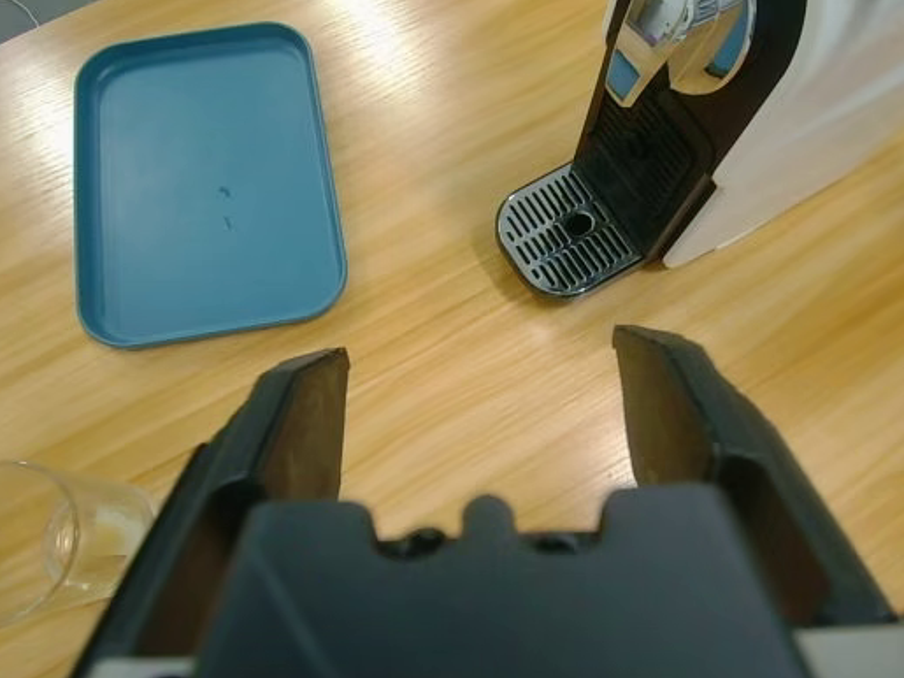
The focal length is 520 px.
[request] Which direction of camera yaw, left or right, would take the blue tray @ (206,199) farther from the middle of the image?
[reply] right
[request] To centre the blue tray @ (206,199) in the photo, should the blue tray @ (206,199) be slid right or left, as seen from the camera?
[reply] right
